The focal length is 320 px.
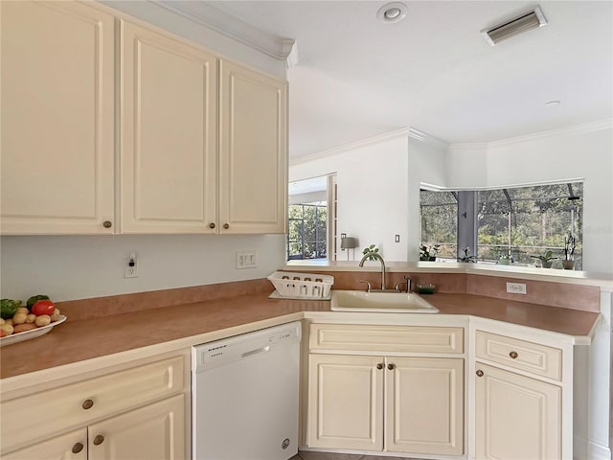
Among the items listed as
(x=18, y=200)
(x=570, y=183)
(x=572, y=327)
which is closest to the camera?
(x=18, y=200)

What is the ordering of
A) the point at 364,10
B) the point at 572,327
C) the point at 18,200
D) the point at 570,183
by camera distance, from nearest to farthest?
the point at 18,200 → the point at 572,327 → the point at 364,10 → the point at 570,183

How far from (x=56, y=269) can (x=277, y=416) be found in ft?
4.18

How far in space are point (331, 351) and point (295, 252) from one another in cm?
754

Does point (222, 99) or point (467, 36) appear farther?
point (467, 36)

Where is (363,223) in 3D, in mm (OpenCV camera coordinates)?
(872, -95, 4945)

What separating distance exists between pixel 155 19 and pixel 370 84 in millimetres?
1830

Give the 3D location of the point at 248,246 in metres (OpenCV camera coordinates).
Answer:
(-0.40, 0.12, 2.22)

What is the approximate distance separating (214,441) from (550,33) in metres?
3.09

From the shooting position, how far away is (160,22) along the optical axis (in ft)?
5.92

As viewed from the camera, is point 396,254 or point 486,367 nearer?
point 486,367

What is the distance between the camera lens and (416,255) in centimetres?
445

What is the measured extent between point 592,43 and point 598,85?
943 millimetres

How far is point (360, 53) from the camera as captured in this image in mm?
2379

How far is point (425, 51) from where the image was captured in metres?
2.36

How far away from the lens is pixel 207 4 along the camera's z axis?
1878 mm

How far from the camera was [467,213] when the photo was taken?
5.14m

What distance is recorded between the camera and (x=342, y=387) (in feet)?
5.74

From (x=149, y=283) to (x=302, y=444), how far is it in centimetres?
123

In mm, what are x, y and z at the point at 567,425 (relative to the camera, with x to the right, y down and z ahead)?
(1130, 848, 1399)

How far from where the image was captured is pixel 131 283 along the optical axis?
173cm

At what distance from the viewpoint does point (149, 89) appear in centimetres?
152

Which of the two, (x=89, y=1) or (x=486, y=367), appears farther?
(x=486, y=367)
